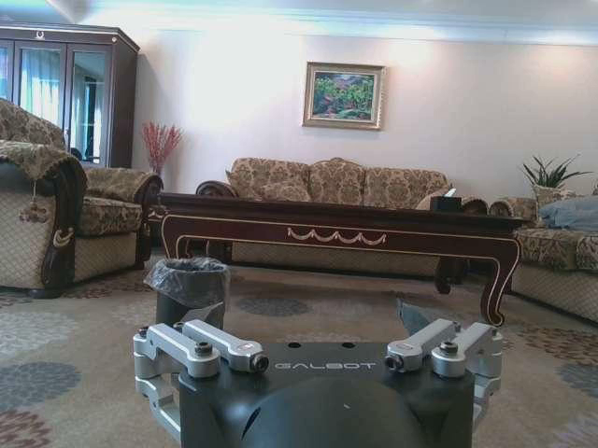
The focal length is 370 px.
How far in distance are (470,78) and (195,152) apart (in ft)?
9.446

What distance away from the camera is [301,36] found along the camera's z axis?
3.709 m

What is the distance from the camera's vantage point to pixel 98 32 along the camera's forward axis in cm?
336.7

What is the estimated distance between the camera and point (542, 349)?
1.382 m

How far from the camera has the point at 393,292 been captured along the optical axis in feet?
7.487

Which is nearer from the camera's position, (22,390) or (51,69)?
(22,390)

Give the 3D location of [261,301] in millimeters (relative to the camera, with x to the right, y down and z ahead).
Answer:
(-169, 379, 1842)

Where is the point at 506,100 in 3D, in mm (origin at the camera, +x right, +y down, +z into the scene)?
(2103, -1255, 3604)

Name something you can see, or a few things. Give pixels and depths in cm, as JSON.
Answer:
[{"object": "table", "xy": [336, 229], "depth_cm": 169.3}, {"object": "bin", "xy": [187, 285], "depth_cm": 108.0}]

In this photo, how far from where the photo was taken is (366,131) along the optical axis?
3.709 metres

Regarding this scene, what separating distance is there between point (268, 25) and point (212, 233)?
9.481 ft

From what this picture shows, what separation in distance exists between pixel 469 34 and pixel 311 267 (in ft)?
9.387

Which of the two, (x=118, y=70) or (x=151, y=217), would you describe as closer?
(x=151, y=217)

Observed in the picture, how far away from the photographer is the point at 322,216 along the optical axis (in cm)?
169.0

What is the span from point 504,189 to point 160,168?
342.7cm

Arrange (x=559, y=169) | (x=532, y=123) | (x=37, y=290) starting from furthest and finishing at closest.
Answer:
(x=532, y=123) → (x=559, y=169) → (x=37, y=290)

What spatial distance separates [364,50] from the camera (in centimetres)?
368.0

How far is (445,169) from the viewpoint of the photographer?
365.9 cm
